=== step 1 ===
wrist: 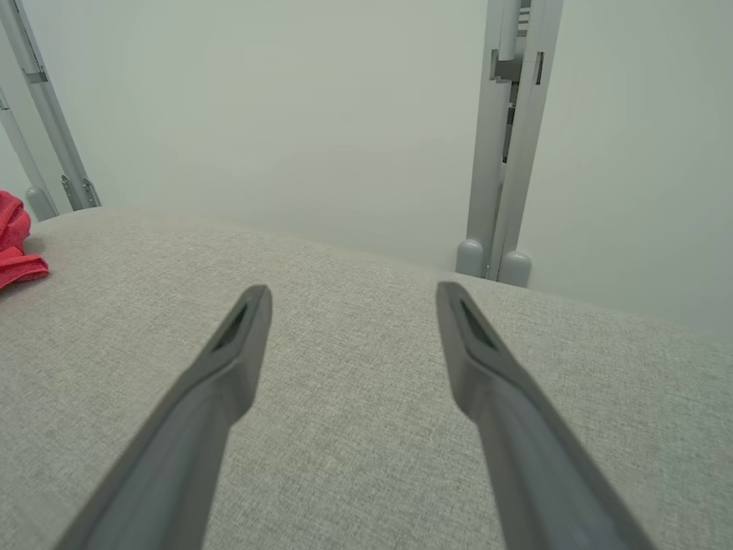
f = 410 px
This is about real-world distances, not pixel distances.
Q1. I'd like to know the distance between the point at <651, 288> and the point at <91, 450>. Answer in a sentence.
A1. The point at <651, 288> and the point at <91, 450> sit about 61.7 cm from each other.

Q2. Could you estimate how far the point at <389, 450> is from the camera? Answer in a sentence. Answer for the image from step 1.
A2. The range from the camera to the point at <389, 450> is 20.3 cm.

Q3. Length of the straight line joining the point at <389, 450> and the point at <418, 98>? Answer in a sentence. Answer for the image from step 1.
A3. The straight-line distance between the point at <389, 450> and the point at <418, 98> is 49.4 cm.

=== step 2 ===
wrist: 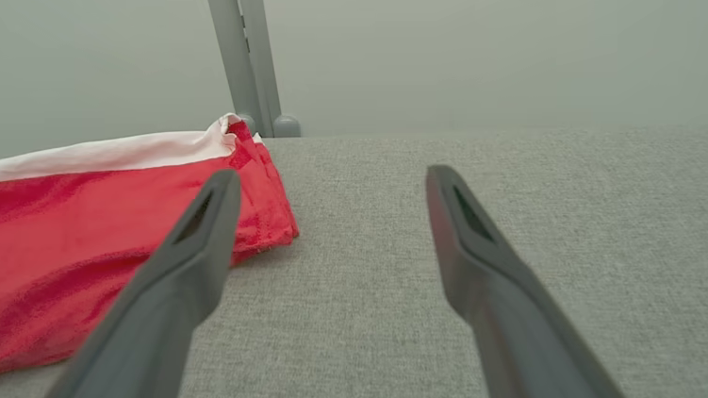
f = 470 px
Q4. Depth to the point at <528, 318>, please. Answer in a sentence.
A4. The camera is separated from the point at <528, 318> by 7.5 cm.

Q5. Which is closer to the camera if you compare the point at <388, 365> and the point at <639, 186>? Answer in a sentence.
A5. Comparing the point at <388, 365> with the point at <639, 186>, the nearer to the camera is the point at <388, 365>.

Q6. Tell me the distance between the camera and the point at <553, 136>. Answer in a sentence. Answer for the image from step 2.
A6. The z-distance from the camera to the point at <553, 136> is 35.4 cm.

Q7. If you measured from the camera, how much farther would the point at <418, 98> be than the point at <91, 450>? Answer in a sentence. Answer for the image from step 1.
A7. The range offset of the point at <418, 98> beyond the point at <91, 450> is 36.2 cm.

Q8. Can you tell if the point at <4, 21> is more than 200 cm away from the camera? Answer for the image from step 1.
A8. No.

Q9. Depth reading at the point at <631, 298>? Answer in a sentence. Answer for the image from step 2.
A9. The distance from the camera to the point at <631, 298> is 22.6 cm.

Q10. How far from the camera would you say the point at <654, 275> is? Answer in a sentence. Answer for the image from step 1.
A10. Along the camera's viewing axis, the point at <654, 275> is 53.8 cm out.

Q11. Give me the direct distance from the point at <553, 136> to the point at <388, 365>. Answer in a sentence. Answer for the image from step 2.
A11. The straight-line distance between the point at <553, 136> and the point at <388, 365> is 23.2 cm.

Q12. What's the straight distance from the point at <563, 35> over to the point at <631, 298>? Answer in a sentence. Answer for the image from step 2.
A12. The point at <563, 35> and the point at <631, 298> are 45.5 cm apart.

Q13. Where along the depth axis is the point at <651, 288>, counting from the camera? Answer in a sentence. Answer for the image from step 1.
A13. Relative to the camera, the point at <651, 288> sits at a depth of 54.8 cm.

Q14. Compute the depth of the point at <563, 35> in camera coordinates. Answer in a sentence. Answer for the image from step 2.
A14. By my estimate, the point at <563, 35> is 58.2 cm from the camera.

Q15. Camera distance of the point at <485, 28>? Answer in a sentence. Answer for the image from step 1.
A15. The point at <485, 28> is at a depth of 49.0 cm.

